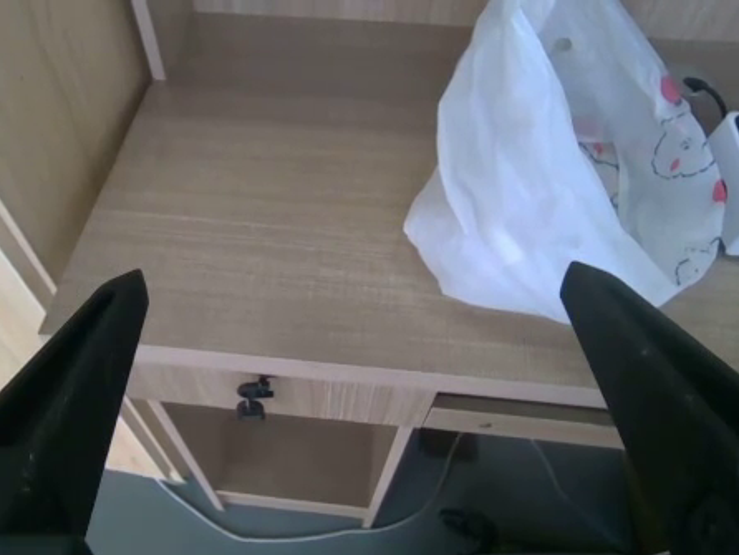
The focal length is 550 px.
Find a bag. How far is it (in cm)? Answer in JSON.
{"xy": [550, 166], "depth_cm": 36.1}
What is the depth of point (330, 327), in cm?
41.6
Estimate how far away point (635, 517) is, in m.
0.991
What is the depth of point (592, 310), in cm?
11.9
